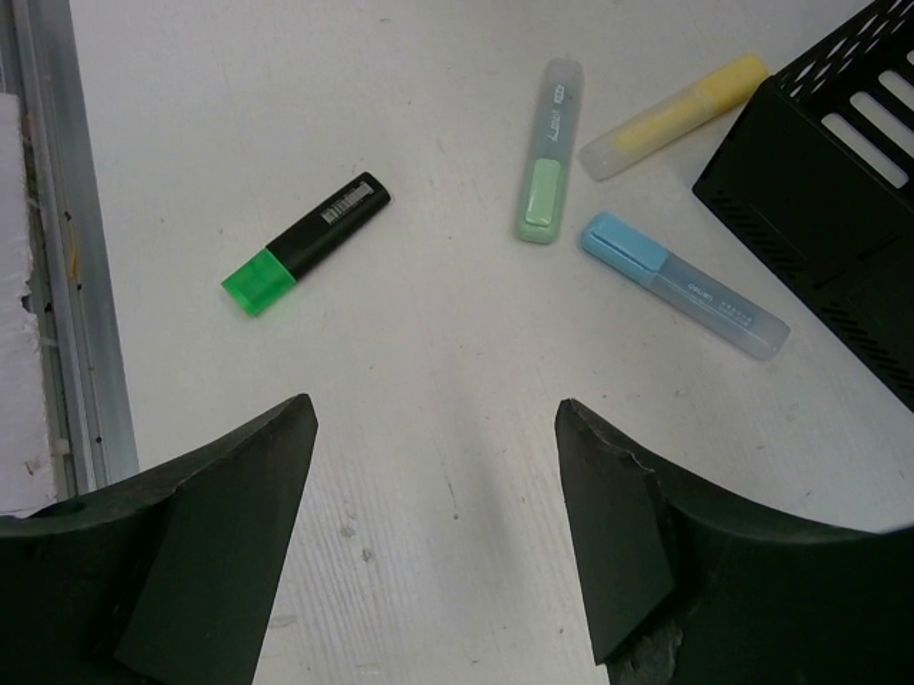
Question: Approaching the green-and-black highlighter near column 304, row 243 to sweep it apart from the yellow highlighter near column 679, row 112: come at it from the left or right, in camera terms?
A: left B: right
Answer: B

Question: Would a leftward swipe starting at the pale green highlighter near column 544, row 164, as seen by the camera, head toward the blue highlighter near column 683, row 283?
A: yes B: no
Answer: B

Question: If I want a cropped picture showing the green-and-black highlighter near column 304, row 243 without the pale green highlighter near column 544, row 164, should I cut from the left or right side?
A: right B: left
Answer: A

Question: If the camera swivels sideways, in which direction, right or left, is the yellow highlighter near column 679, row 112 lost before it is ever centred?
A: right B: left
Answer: B

